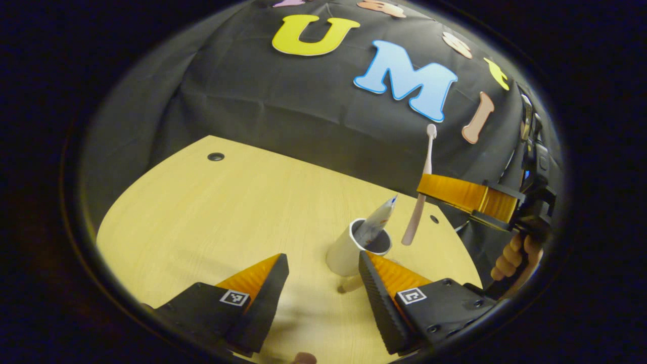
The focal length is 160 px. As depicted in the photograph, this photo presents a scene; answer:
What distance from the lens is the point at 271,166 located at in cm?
52.5

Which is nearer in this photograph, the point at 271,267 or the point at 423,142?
the point at 271,267

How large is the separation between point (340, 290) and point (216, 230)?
0.272 metres

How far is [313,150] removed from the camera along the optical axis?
1.953 ft

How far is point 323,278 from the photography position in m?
0.258

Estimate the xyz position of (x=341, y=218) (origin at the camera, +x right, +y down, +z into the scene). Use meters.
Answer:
(0.047, 0.097, 0.425)

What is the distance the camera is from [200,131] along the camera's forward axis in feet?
1.792

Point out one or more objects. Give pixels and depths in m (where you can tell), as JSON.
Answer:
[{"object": "slim white-and-pink plastic toothbrush", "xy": [417, 210]}, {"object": "white cylindrical plastic cup", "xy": [354, 248], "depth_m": 0.226}, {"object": "white-and-blue toothpaste tube", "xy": [378, 222], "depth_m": 0.218}, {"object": "pale yellow wood-grain bench", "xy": [212, 218], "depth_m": 0.275}]

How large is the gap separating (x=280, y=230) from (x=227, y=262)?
0.140 metres

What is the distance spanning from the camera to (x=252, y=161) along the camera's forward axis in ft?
1.690

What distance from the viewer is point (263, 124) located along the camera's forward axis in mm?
538

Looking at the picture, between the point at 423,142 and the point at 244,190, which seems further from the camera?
the point at 423,142

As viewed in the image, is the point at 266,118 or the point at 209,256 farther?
the point at 266,118

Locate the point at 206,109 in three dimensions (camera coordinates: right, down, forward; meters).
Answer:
(-0.509, -0.382, 0.485)

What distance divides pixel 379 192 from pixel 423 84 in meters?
0.532

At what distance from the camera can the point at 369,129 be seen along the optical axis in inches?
20.91

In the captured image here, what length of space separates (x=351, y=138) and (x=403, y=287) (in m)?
0.558

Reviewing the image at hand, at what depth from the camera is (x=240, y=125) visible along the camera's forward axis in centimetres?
53.9
